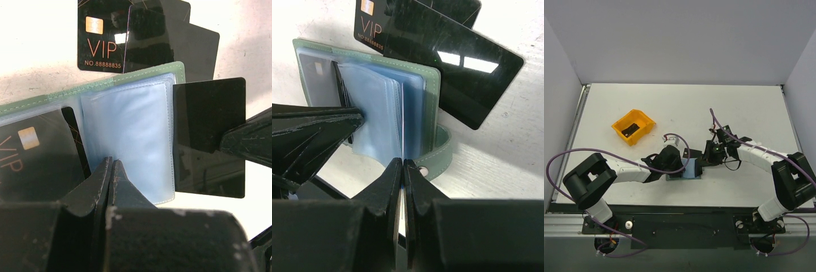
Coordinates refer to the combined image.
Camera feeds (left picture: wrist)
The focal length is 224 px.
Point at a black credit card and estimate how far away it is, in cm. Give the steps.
Position in the image: (208, 130)
Opposite edges: (209, 80), (209, 194)
Size in the image = 194 - 80 = 114 px
Actual size ~ 8.0 cm
Distance = focal length * actual size / size in the image = 224 * 8.0 / 114 = 15.7 cm
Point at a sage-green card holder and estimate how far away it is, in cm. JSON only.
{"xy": [8, 111], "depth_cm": 11.7}
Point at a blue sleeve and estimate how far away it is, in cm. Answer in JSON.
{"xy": [132, 125], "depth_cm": 14.7}
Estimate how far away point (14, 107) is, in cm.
11.9
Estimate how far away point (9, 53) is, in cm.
11.5
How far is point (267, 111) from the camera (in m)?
0.132
